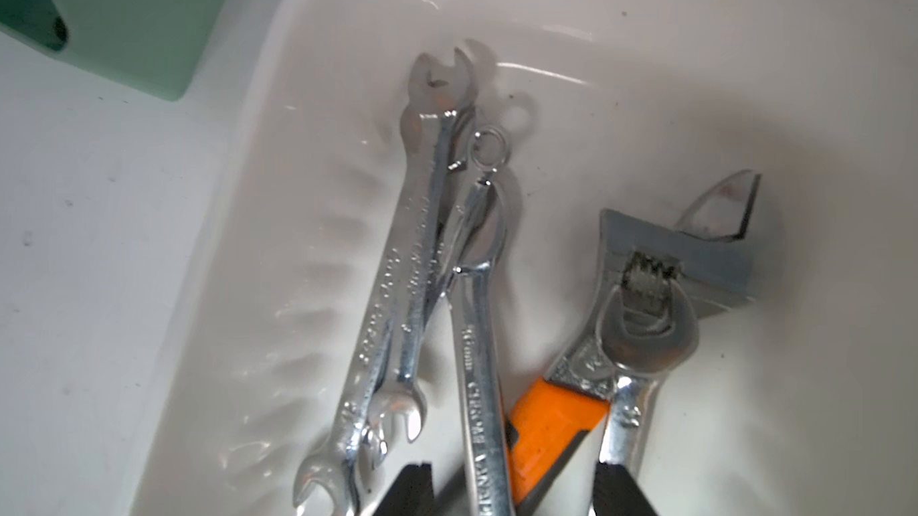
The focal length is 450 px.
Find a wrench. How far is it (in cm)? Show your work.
Location: (441, 90)
Edges: (327, 493), (446, 67)
Size in the image = √((446 − 327)² + (493 − 67)²) = 442 px
True size ≈ 14.5 cm
Distance = focal length × true size / size in the image = 450 × 14.5 / 442 = 14.8 cm
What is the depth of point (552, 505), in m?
0.152
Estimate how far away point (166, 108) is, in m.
0.178
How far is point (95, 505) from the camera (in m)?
0.175
